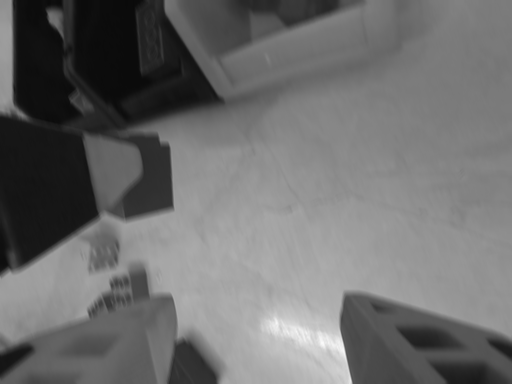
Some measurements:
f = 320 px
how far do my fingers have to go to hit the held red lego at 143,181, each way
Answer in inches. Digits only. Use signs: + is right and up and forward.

(-2.3, 0.2, 3.3)

